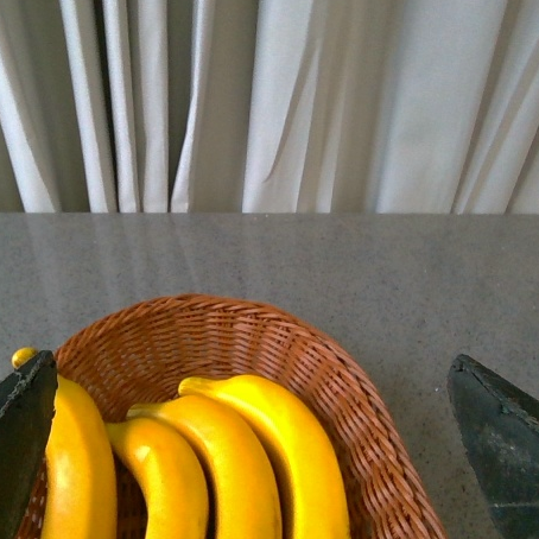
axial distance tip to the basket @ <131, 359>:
0.213 meters
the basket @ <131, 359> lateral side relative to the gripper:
Left
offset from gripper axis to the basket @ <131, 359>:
Left: 0.075 meters, down: 0.189 meters
